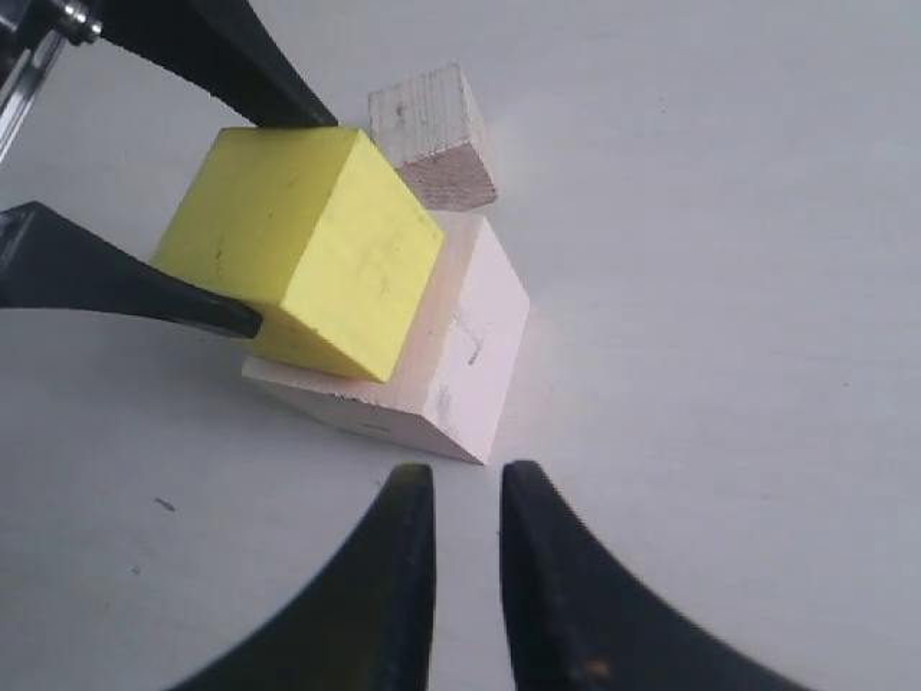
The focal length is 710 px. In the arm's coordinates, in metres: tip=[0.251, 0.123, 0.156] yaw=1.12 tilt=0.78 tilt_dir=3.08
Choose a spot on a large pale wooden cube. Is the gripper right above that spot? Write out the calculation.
Large pale wooden cube: pixel (439, 406)
Where the gripper would land: (611, 559)
Offset right in the image ≈ -0.049 m
Offset up in the image ≈ 0.049 m
Image right, in the arm's axes = (cos(yaw), sin(yaw)) = (cos(1.12), sin(1.12)) = (0.436, 0.900)
Image up, in the arm's axes = (-sin(yaw), cos(yaw)) = (-0.900, 0.436)
Move = offset right * image right + offset up * image up = -0.049 * (0.436, 0.900) + 0.049 * (-0.900, 0.436) = (-0.065, -0.023) m
Goal = tip + move = (0.251, 0.123) + (-0.065, -0.023) = (0.186, 0.100) m
Length of the move = sqrt((-0.065)^2 + (-0.023)^2) = 0.069 m
Lined up (within 0.02 m)? 0.069 >= 0.02, so no
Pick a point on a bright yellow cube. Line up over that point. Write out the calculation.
Bright yellow cube: pixel (298, 223)
Where the gripper would land: (611, 559)
Offset right in the image ≈ -0.065 m
Offset up in the image ≈ 0.085 m
Image right, in the arm's axes = (cos(yaw), sin(yaw)) = (cos(1.12), sin(1.12)) = (0.436, 0.900)
Image up, in the arm's axes = (-sin(yaw), cos(yaw)) = (-0.900, 0.436)
Move = offset right * image right + offset up * image up = -0.065 * (0.436, 0.900) + 0.085 * (-0.900, 0.436) = (-0.105, -0.021) m
Goal = tip + move = (0.251, 0.123) + (-0.105, -0.021) = (0.146, 0.102) m
Length of the move = sqrt((-0.105)^2 + (-0.021)^2) = 0.107 m
Lined up already (within 0.02 m)? 0.107 >= 0.02, so no
